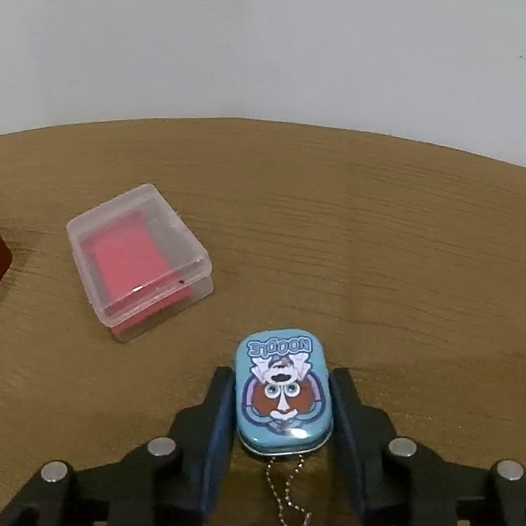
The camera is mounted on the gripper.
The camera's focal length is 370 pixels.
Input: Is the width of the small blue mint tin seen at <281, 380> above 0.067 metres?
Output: no
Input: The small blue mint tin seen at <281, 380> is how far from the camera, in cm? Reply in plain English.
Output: The small blue mint tin seen at <281, 380> lies at roughly 11.2 centimetres from the camera.
